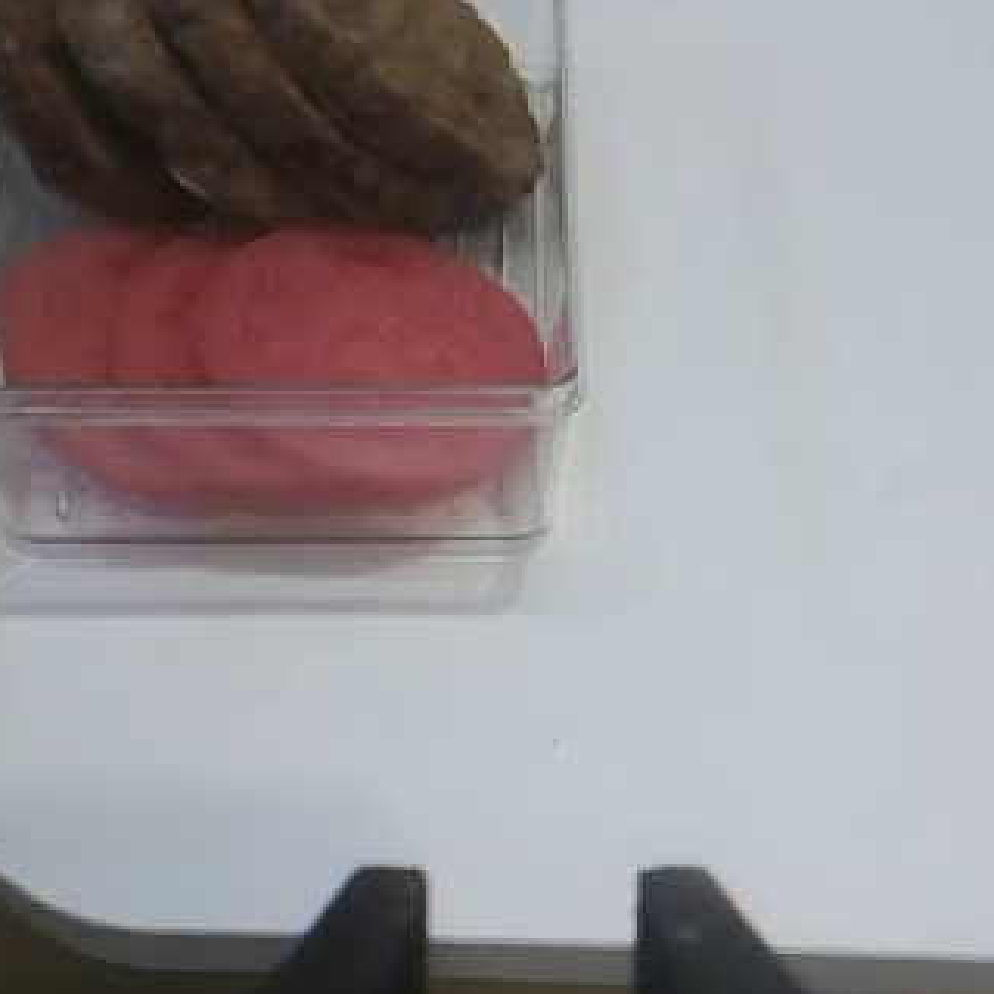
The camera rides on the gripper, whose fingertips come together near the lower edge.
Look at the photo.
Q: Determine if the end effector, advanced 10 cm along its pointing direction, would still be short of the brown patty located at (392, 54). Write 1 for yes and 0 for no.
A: 1
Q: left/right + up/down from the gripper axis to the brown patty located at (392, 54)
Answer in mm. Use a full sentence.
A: The gripper should go 32 mm to the left and 70 mm up.
